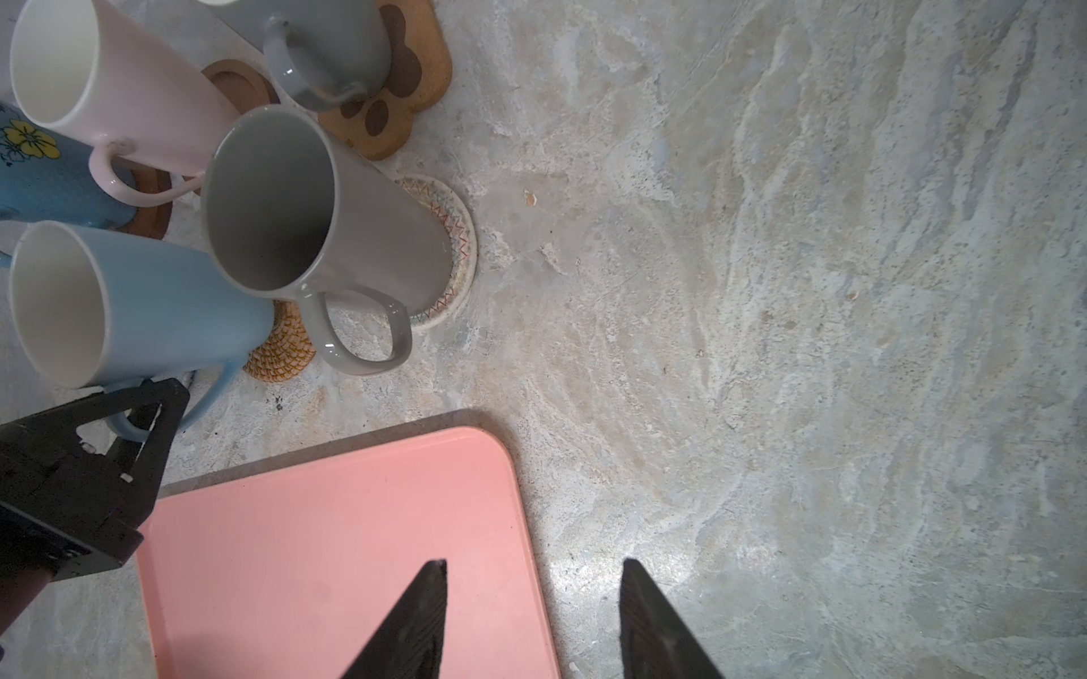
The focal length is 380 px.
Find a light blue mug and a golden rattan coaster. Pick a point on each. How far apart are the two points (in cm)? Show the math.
Light blue mug: at (165, 306), depth ~ 21.9 cm
Golden rattan coaster: at (282, 352), depth ~ 32.0 cm
Gap in the image plane ~ 2.2 cm
Depth gap = 32.0 - 21.9 = 10.1 cm
Total distance = sqrt(gap in the image plane**2 + depth gap**2) = sqrt(2.2**2 + 10.1**2) = 10.3 cm
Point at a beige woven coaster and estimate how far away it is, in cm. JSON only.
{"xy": [456, 246], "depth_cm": 27.4}
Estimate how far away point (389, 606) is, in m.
0.30
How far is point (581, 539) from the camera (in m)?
0.26
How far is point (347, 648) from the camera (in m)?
0.31
